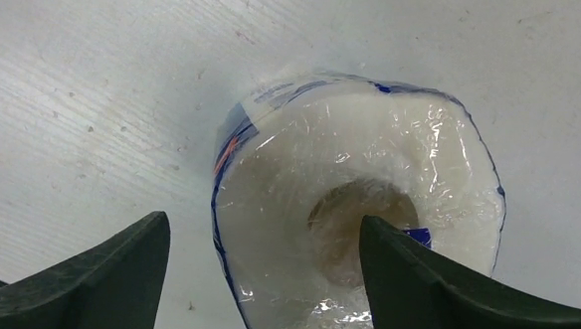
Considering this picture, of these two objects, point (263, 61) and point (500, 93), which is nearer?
point (263, 61)

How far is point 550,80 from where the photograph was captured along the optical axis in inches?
10.61

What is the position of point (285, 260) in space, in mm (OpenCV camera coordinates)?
(-2, 32, 144)

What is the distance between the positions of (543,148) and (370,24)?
140 millimetres

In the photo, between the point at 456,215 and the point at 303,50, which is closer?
the point at 456,215

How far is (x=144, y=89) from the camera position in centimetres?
23.2

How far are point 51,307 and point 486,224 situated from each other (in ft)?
0.456

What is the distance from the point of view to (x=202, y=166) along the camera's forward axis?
248 millimetres

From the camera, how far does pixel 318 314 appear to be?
15.1cm

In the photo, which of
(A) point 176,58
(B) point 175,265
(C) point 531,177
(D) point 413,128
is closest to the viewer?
(D) point 413,128

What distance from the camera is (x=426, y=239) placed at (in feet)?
0.496

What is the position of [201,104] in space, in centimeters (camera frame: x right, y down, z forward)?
(-5.0, -3.3, 23.9)

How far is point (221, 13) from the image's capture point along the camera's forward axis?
0.751ft

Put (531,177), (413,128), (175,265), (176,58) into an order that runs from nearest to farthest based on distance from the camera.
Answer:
(413,128) → (176,58) → (175,265) → (531,177)

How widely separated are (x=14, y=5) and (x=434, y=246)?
22.7 cm

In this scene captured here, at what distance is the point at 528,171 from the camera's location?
0.283 metres

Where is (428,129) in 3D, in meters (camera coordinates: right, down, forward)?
(0.044, -0.011, 0.142)

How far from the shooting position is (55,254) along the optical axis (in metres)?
0.246

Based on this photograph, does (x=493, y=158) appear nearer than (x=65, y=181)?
No

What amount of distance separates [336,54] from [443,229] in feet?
0.419

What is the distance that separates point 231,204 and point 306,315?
0.049 meters

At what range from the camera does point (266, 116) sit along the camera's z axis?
0.139m
